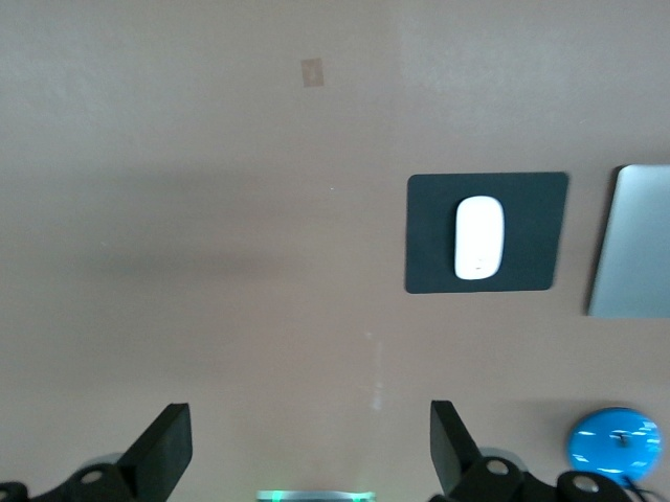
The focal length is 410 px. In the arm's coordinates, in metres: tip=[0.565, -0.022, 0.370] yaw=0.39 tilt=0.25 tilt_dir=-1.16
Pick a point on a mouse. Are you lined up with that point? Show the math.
Mouse: at (479, 214)
Going straight down, the gripper lands at: (327, 207)
Offset right in the image: about 0.193 m
Offset up in the image: about -0.010 m
Image right, in the arm's axes = (cos(yaw), sin(yaw)) = (cos(0.39), sin(0.39)) = (0.925, 0.380)
Image up, in the arm's axes = (-sin(yaw), cos(yaw)) = (-0.380, 0.925)
Move = offset right * image right + offset up * image up = 0.193 * (0.925, 0.380) + (-0.010) * (-0.380, 0.925) = (0.182, 0.064) m
Target = tip + move = (0.565, -0.022) + (0.182, 0.064) = (0.747, 0.042) m
Distance to move = sqrt(0.182^2 + 0.064^2) = 0.193 m
Lined up (within 0.02 m)? 0.193 >= 0.02, so no
